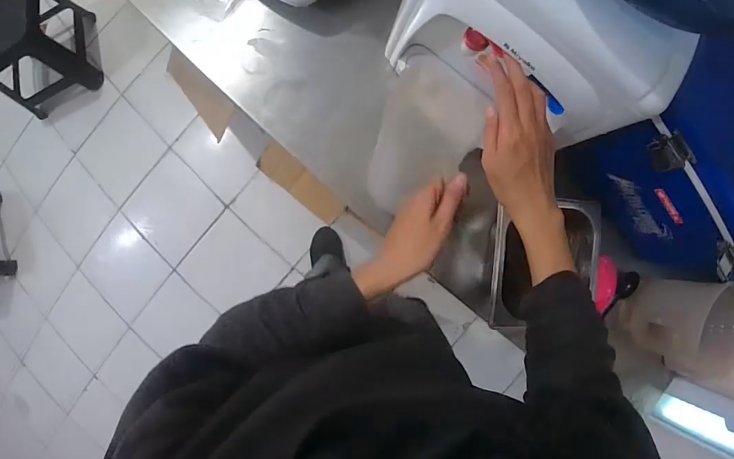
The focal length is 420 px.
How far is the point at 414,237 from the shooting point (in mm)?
392

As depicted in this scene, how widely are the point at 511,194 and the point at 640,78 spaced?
0.161 meters

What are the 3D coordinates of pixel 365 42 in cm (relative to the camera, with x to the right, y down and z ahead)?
(-0.4, -27.7, 58.8)

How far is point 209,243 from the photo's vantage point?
1355mm

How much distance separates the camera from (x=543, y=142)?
14.50 inches

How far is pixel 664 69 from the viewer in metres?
0.286

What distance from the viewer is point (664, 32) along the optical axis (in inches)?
10.99

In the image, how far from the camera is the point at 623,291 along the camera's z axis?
2.028 feet

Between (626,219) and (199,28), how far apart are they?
72.8 cm

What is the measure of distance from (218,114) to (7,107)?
45.82 inches

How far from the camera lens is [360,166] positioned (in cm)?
59.7

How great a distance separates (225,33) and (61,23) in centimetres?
130.8

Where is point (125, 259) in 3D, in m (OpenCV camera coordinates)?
(-0.854, 0.133, 1.323)

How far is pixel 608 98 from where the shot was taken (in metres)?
0.325

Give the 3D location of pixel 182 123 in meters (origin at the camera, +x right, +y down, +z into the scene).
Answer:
(-0.638, -0.347, 1.324)

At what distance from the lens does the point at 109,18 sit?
4.175ft

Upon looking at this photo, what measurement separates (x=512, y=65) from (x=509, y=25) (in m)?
0.041
